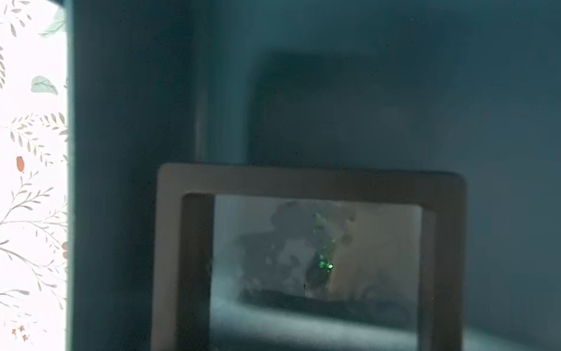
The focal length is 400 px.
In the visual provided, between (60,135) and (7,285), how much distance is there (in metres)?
0.09

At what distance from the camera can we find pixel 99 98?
9.6cm

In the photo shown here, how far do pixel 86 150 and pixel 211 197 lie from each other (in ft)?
0.10

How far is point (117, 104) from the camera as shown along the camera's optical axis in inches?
4.04

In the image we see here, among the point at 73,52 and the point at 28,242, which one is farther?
the point at 28,242

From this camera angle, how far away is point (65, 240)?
0.820 feet

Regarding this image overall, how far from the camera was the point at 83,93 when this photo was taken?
0.09 m

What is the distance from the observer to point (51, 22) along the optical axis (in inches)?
10.23

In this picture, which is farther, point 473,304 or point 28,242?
point 28,242

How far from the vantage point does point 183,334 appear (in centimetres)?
8.7

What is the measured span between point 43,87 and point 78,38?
0.661 ft

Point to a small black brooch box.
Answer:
(308, 182)

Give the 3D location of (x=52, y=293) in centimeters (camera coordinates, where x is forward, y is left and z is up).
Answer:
(25.0, 13.8, -6.7)

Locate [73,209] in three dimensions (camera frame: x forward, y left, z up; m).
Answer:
(0.091, 0.046, -0.007)

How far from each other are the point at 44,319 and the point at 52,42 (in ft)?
0.53

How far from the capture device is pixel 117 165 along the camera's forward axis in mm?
104

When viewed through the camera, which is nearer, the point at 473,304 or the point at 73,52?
the point at 73,52

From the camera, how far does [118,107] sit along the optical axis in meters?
0.10
